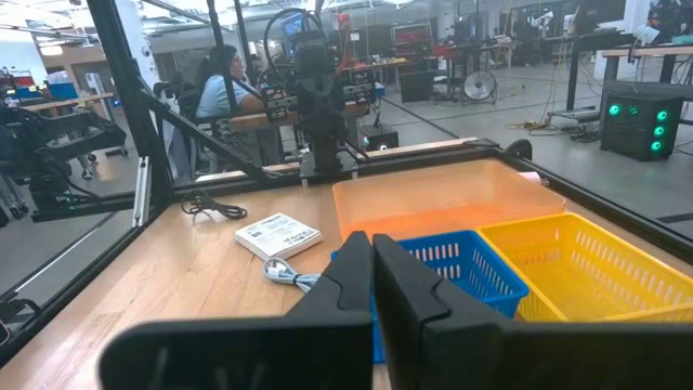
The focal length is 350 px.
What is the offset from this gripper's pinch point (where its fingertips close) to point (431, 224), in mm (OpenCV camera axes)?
(115, 25, 406)

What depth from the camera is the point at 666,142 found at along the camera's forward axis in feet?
9.523

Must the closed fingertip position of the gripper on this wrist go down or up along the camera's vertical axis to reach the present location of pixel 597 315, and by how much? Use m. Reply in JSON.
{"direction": "down", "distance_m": 0.089}

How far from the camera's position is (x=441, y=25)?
13.953ft

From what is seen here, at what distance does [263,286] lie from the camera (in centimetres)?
42.0

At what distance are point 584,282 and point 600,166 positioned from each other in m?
3.263

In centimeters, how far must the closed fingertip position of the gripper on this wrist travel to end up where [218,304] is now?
34.4

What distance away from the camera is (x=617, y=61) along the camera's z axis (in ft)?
11.302

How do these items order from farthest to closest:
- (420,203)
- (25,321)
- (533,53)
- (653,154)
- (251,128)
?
(533,53) > (653,154) > (251,128) > (420,203) > (25,321)

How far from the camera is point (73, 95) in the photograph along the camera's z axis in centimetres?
369.7

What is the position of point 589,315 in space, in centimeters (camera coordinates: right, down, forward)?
(21.8, 10.8, 31.0)

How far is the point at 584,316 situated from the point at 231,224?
0.513 m

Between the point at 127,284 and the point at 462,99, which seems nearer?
the point at 127,284

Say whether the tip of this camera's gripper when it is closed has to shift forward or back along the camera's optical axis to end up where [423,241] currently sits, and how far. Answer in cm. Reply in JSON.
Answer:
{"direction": "forward", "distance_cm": 26.1}

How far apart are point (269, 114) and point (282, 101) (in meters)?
0.030

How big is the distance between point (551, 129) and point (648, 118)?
124.2cm

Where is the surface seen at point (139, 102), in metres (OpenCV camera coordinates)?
(-0.405, -0.182, 0.681)

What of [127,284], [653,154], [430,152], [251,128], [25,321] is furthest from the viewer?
[653,154]

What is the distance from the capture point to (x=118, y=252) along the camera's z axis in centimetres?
55.4

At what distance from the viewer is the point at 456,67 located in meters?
4.593

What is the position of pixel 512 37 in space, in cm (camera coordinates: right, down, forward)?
(205.4, -194.8, 428.7)

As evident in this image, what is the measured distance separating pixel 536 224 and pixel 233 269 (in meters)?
0.373

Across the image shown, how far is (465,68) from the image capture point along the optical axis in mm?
4433

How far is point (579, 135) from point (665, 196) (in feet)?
5.128

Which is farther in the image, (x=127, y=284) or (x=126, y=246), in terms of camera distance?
(x=126, y=246)

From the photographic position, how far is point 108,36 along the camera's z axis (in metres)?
0.635
